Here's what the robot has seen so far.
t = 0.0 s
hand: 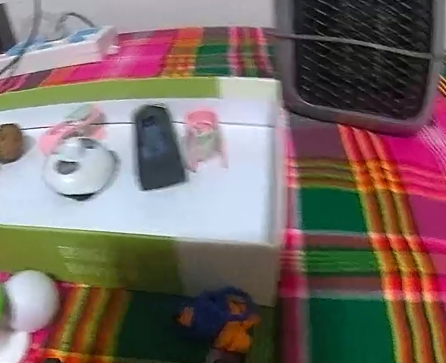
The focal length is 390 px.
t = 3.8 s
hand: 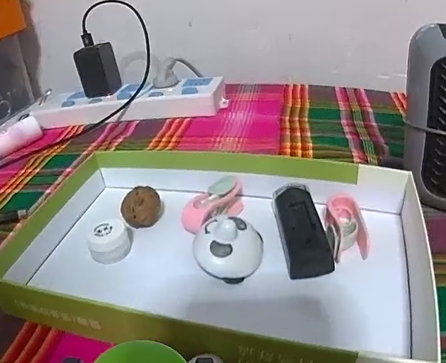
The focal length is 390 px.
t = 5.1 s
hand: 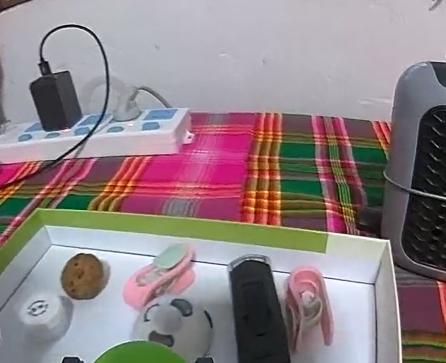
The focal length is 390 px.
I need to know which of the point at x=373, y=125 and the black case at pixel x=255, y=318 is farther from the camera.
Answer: The point at x=373, y=125.
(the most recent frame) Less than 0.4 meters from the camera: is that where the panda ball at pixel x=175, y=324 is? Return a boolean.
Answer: True
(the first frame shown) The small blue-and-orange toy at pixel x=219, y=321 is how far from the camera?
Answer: 0.132 meters.
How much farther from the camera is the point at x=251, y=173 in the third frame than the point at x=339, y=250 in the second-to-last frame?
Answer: 0.140 meters.
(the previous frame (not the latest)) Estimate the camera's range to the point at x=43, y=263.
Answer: 0.243 meters.
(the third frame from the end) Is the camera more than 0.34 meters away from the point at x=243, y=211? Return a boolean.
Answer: False
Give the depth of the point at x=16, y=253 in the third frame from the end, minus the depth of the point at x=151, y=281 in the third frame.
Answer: -0.058 meters.
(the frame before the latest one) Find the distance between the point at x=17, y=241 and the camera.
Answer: 0.219 meters.
